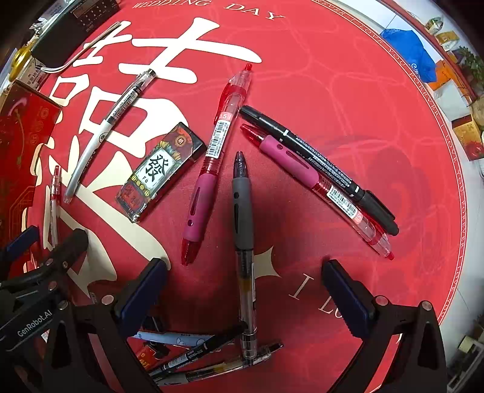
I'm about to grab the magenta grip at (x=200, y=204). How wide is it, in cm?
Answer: I'd estimate 2.2 centimetres.
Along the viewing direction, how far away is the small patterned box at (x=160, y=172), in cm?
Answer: Around 18.7 centimetres.
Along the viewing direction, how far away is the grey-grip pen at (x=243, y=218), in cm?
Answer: It's about 18.4 centimetres away.
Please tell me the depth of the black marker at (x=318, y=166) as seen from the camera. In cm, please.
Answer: The depth is 19.4 centimetres.
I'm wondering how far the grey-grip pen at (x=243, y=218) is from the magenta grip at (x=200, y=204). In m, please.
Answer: Roughly 0.047 metres.
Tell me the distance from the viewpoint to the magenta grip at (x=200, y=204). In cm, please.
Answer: 18.8 centimetres, roughly.
